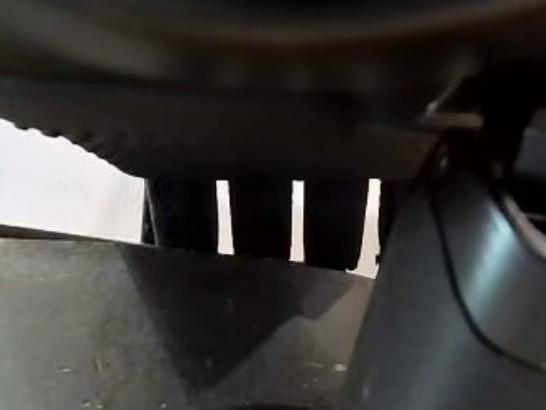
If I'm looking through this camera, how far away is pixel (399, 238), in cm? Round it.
7
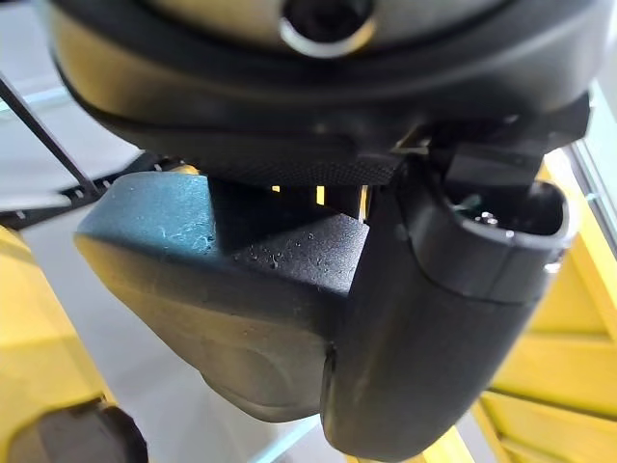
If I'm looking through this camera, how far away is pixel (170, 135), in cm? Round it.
6
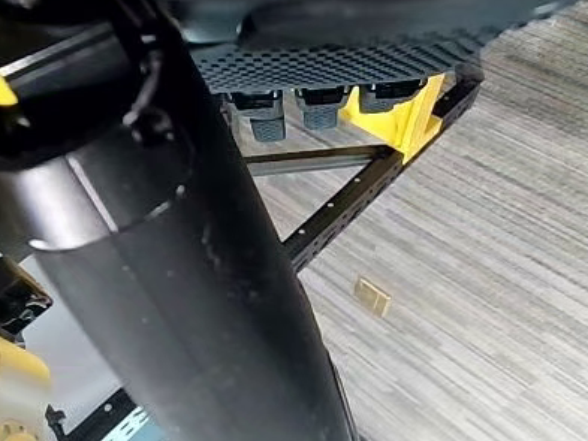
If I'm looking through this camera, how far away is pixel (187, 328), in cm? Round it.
7
